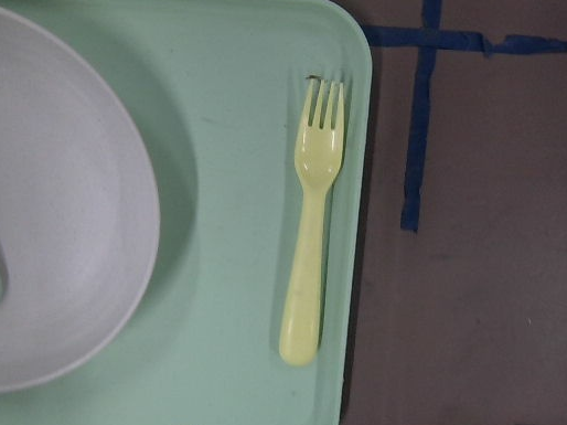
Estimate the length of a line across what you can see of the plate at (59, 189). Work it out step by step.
Actual span ≈ 16.9 cm
Edge pixels: (59, 40), (59, 374)
Apparent span = 374 - 40 = 334 px
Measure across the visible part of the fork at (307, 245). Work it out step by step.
Actual span ≈ 15.8 cm
Edge pixels: (295, 364), (326, 82)
Apparent span = sqrt((326 - 295)^2 + (364 - 82)^2) = 284 px
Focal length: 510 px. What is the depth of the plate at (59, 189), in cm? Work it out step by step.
Distance from the camera = focal length * actual span / apparent span = 510 * 16.9 / 334 = 25.8 cm
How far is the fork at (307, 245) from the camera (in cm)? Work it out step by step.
Distance from the camera = focal length * actual span / apparent span = 510 * 15.8 / 284 = 28.4 cm
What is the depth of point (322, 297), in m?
0.295
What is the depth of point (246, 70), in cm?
26.6
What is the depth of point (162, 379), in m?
0.300
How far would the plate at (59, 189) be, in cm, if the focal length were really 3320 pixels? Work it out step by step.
Distance from the camera = focal length * actual span / apparent span = 3320 * 16.9 / 334 = 168.0 cm
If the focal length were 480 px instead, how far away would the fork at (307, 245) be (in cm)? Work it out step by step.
Distance from the camera = focal length * actual span / apparent span = 480 * 15.8 / 284 = 26.7 cm
